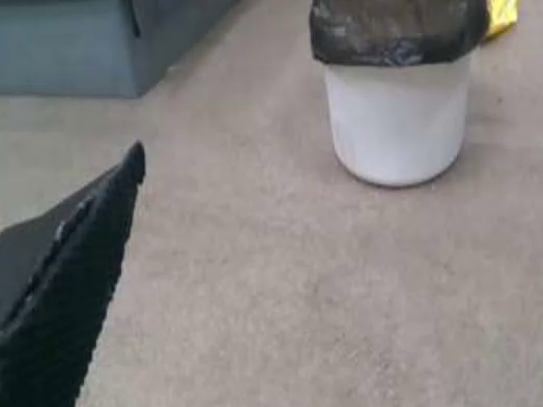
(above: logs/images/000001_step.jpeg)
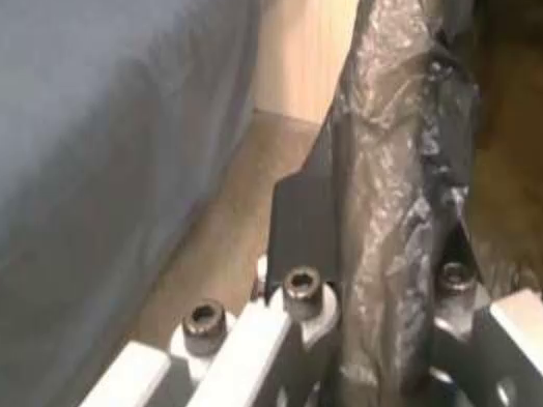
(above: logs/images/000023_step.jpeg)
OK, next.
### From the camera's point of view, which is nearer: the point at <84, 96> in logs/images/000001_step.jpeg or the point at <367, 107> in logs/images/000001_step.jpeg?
The point at <367, 107> in logs/images/000001_step.jpeg

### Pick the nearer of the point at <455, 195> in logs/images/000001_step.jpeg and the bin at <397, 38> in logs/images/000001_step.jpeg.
The bin at <397, 38> in logs/images/000001_step.jpeg

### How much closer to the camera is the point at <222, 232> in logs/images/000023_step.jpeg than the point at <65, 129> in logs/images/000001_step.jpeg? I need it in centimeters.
17.8 centimetres

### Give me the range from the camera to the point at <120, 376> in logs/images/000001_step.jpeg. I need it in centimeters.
56.4 centimetres

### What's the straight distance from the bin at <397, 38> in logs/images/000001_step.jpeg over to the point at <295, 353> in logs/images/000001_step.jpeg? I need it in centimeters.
29.3 centimetres

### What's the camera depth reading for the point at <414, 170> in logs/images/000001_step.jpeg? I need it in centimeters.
70.8 centimetres

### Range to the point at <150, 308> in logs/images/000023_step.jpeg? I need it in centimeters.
71.6 centimetres

